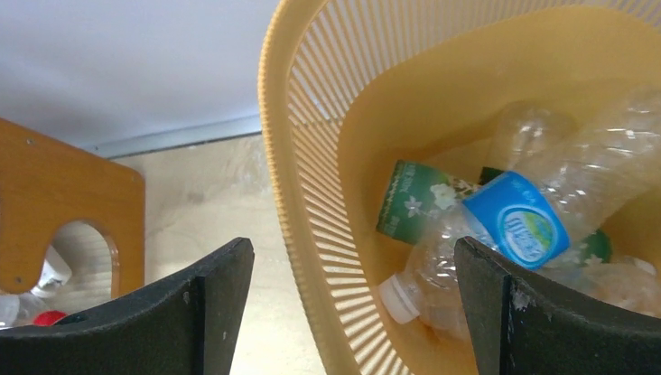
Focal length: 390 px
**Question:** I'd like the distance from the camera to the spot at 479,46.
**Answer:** 25.7 cm

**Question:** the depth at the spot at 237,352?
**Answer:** 44.2 cm

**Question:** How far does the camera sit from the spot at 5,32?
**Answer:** 32.8 cm

